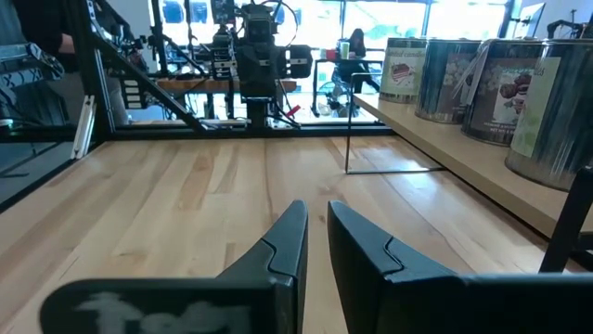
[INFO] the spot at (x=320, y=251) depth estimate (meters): 0.359
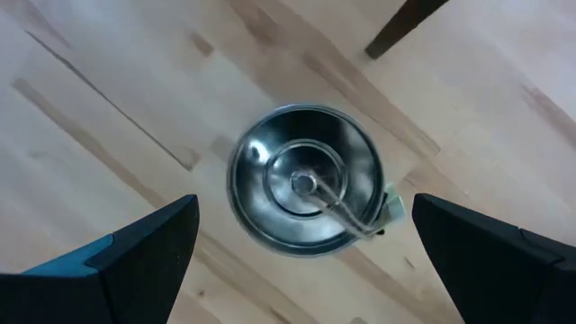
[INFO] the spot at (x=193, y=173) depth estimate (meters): 0.237
